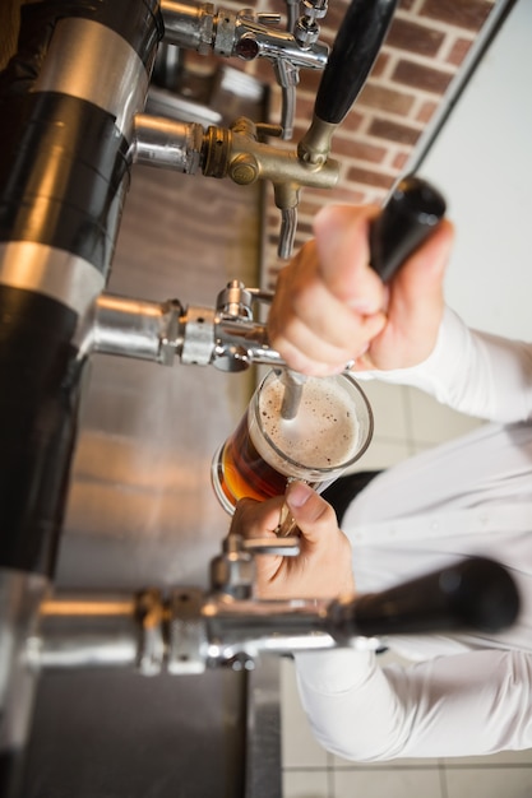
Does the camera see the pint glass at a greater distance than the metal pipe seen at (87, 632)?

yep

Next, the distance between the metal pipe seen at (87, 632) and the black tap handle seen at (433, 603).

Approximately 178mm.

Using depth, how far is the pint glass seen at (292, 439) from the shirt cuff seen at (334, 669)?

roughly 238mm

does the black tap handle seen at (433, 603) sit closer to the lens than the shirt cuff seen at (334, 669) does

yep

How far is the spot at pixel (129, 505) located from the spot at pixel (283, 573)?

Best guess: 290mm.

